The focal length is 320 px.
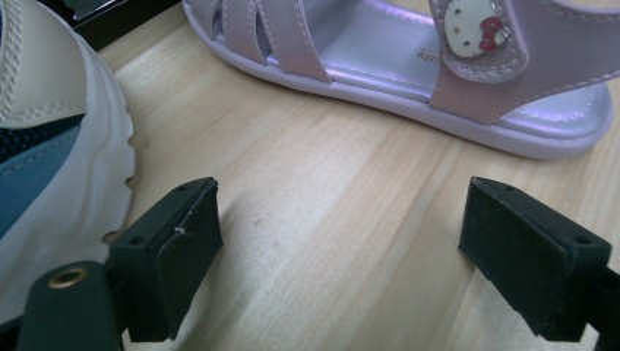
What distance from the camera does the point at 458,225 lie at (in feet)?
0.347

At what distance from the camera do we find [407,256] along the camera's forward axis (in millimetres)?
101

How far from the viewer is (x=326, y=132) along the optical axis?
0.410 feet

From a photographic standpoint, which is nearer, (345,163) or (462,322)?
(462,322)

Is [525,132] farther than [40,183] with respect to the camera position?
Yes

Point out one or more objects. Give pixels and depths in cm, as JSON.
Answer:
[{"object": "sandal", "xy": [410, 73], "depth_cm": 12.3}]

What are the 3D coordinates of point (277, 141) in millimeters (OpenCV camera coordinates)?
(-13, -13, 123)

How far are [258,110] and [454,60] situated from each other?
0.245 feet

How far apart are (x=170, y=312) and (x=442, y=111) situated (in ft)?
0.340

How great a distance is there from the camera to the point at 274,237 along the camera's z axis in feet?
0.343

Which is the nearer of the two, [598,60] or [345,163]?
[598,60]

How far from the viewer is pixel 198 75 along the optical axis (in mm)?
140

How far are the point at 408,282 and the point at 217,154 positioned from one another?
0.081 m

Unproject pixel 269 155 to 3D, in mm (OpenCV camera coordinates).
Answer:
(-15, -8, 120)

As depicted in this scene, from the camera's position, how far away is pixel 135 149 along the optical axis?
4.76 inches

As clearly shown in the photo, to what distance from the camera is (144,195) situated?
112 millimetres

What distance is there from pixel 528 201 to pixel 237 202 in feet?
0.278

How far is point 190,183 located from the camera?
0.085 meters
